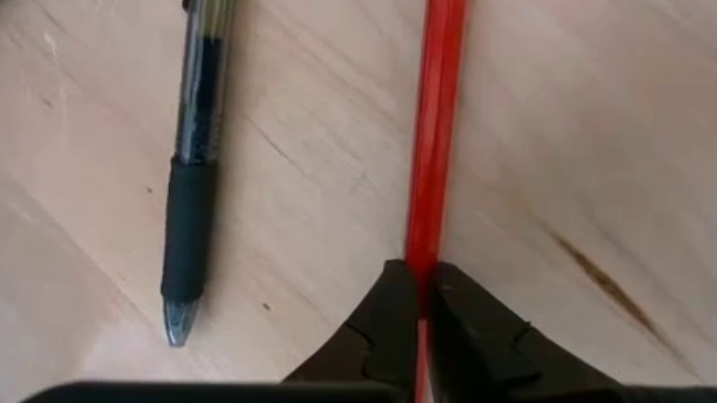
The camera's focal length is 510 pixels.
So how far away from us is pixel (629, 167) in this picture?

76 millimetres

Give the depth of pixel (347, 93) relative to the camera.

91 millimetres

Report the depth value at pixel (345, 271).

101 millimetres

what is distance of pixel (202, 172) to the camera

106 millimetres

How much is the distance from pixel (629, 167) to pixel (254, 233)?

71 millimetres

Estimate how far from the lens pixel (643, 114) is.

73 millimetres

